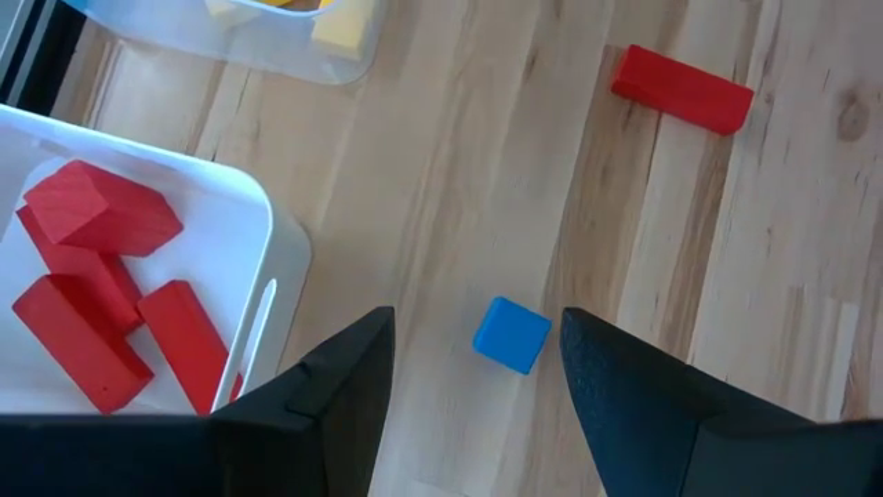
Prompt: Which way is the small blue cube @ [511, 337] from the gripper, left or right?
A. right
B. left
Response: A

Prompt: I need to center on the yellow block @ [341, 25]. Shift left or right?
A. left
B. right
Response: A

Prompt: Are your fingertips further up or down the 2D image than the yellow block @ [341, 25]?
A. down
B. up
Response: A

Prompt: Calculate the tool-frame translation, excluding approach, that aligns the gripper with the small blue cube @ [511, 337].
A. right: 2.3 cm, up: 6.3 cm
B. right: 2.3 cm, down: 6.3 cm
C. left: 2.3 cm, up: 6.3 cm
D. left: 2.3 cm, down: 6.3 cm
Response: B

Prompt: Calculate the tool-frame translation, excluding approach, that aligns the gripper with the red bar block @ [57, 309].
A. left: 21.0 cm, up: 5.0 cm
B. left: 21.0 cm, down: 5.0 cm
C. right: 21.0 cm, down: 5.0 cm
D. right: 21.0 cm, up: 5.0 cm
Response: B

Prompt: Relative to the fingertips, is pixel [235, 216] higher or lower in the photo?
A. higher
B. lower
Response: A

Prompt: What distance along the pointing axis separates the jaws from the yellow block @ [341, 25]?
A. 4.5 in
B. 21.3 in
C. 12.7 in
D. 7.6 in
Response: D

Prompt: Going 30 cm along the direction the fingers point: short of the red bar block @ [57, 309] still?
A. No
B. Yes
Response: A

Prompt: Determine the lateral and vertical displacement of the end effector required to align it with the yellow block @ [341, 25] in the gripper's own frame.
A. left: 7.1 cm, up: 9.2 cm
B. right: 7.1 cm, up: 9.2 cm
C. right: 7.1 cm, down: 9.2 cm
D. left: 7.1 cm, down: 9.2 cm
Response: A

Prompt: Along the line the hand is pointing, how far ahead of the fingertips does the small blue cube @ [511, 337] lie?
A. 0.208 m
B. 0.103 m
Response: B

